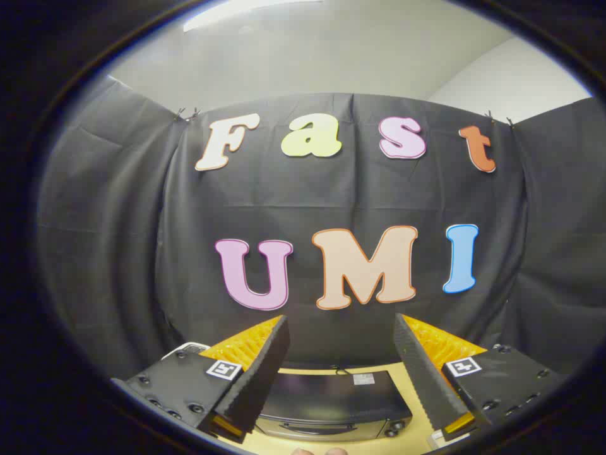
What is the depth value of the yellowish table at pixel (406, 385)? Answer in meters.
Somewhere near 0.430 meters.

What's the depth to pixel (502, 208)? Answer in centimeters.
59.4 centimeters from the camera.

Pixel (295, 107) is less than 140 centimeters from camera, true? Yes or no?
yes

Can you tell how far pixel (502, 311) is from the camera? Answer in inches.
Its depth is about 22.0 inches.

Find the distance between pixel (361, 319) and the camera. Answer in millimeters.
Maybe 619 millimeters.

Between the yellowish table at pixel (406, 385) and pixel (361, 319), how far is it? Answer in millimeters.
I get 346 millimeters.

